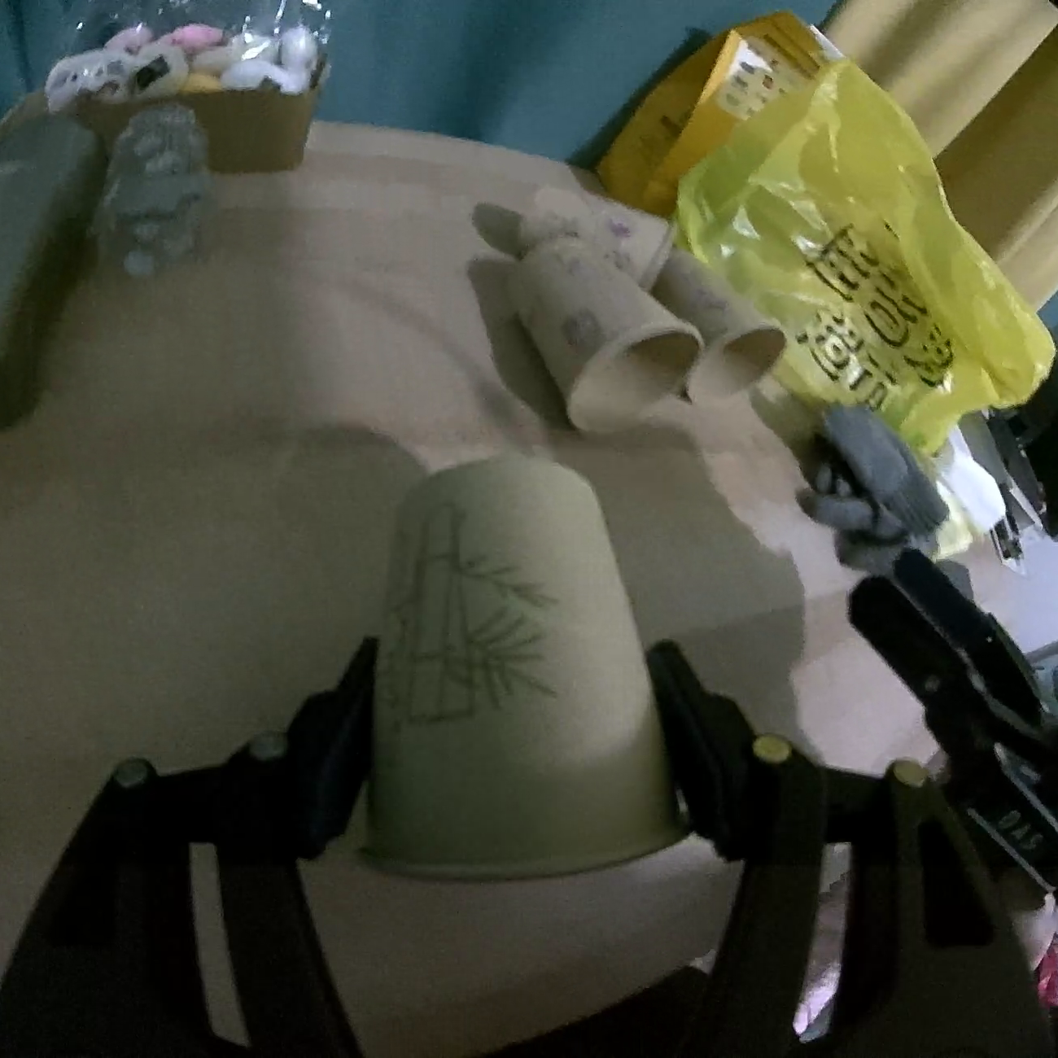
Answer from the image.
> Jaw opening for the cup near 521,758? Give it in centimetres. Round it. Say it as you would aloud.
five centimetres
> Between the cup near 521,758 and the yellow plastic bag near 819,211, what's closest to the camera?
the cup
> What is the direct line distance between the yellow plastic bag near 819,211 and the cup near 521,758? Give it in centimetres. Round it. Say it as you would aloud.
forty centimetres
